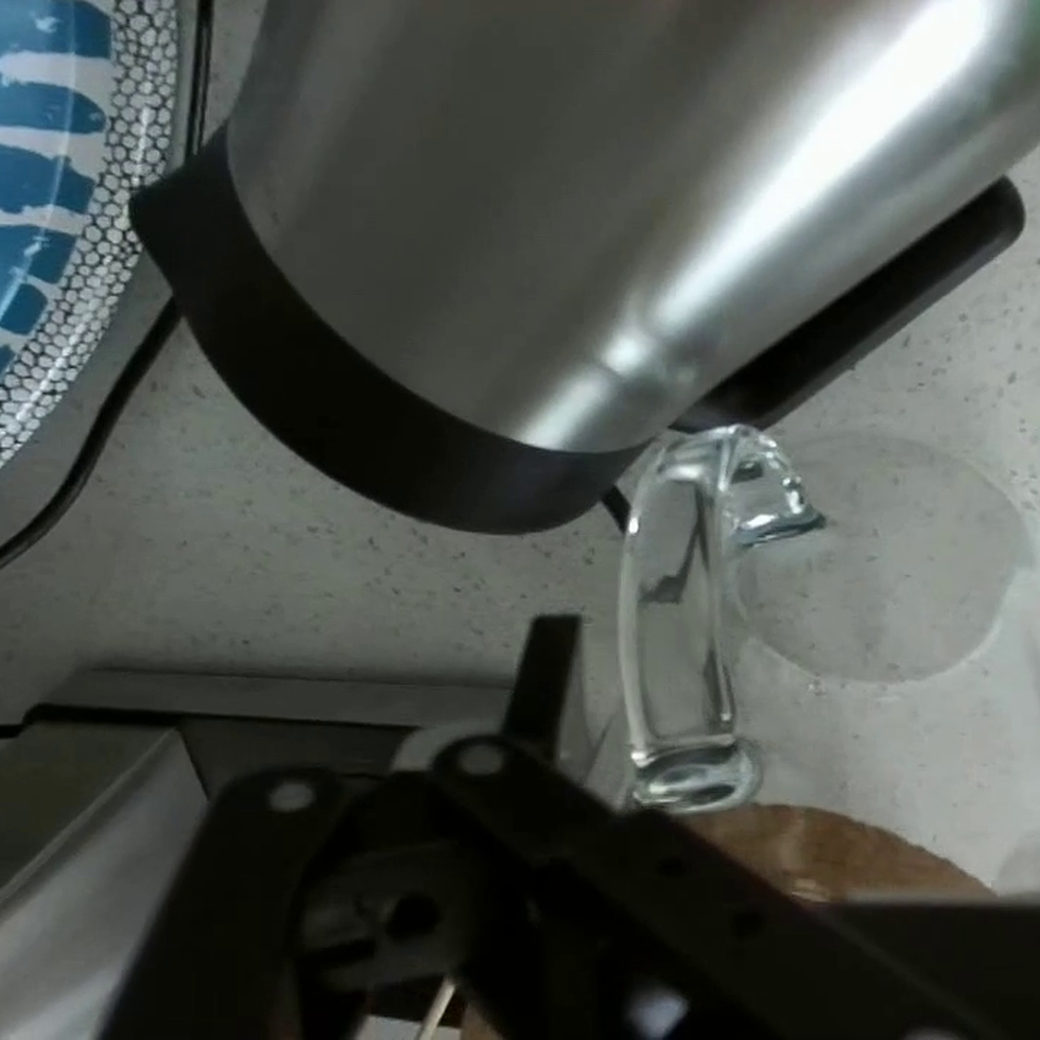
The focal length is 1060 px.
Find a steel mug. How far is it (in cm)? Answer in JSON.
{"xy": [597, 217], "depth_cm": 19.9}
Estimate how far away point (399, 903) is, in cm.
11.2
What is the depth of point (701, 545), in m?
0.35
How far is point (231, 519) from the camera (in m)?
0.42
